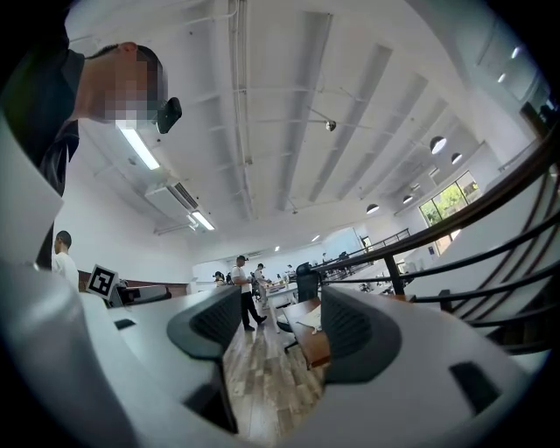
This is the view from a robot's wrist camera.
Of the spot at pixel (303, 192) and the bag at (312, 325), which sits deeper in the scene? The spot at pixel (303, 192).
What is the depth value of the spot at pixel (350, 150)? 3.40 m.
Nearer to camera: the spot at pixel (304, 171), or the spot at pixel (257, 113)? The spot at pixel (257, 113).
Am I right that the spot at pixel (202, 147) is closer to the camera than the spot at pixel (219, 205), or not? Yes.
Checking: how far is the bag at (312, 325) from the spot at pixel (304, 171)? 3.93 m.
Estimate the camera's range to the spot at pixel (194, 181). 2.68 m.
